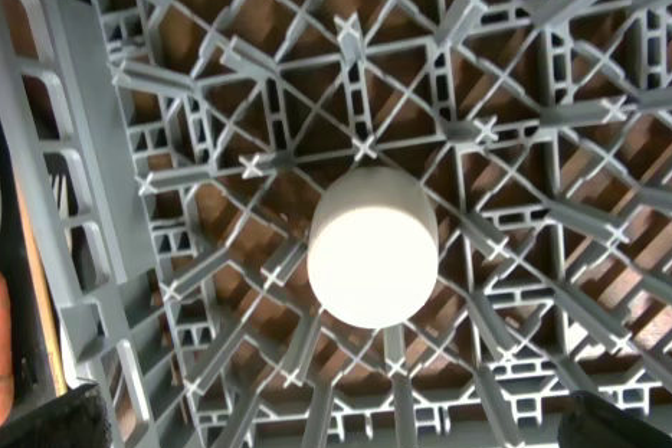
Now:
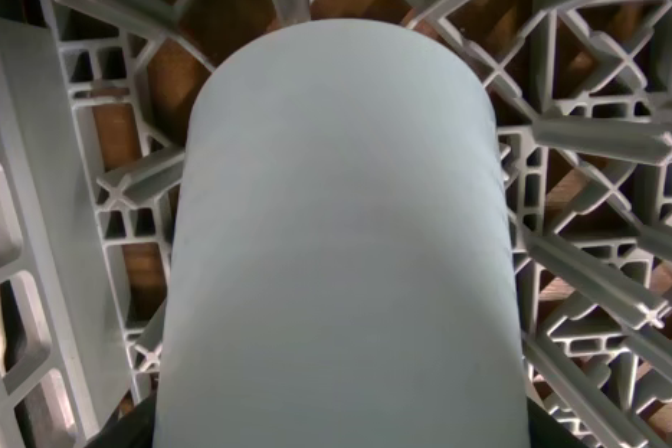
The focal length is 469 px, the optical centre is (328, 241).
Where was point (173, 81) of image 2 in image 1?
[177, 38]
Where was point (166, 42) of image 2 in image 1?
[170, 8]
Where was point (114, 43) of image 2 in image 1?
[134, 11]
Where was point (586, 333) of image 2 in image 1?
[513, 210]
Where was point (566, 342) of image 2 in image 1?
[496, 218]
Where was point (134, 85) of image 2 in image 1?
[148, 39]
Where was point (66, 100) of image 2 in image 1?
[106, 53]
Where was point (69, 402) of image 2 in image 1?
[105, 251]
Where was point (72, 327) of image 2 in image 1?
[108, 202]
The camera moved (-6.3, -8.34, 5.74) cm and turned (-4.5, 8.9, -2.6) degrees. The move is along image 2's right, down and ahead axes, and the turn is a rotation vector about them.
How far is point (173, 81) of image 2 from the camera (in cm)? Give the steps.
Match in image 1: (177, 38)
Lens distortion: small
With the camera's turn undone = (177, 38) rotated by (4.5, -8.9, 2.6) degrees = (95, -32)
Disparity in y = -32 − 81 = -113 px
Pixels from centre = -32 − 241 = -273 px
Depth = (focal length × move down − pixels from centre × move ahead) / disparity = (469 × (-8.34) − (-273) × 5.74) / (-113) = (-3911.46 − (-1567.02)) / (-113) = -2344.44 / (-113) = 20.7 cm
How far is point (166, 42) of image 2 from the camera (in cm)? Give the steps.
Match in image 1: (170, 8)
Lens distortion: small
With the camera's turn undone = (170, 8) rotated by (4.5, -8.9, 2.6) degrees = (87, -68)
Disparity in y = -68 − 42 = -110 px
Pixels from centre = -68 − 241 = -309 px
Depth = (focal length × move down − pixels from centre × move ahead) / disparity = (469 × (-8.34) − (-309) × 5.74) / (-110) = (-3911.46 − (-1773.66)) / (-110) = -2137.8 / (-110) = 19.4 cm
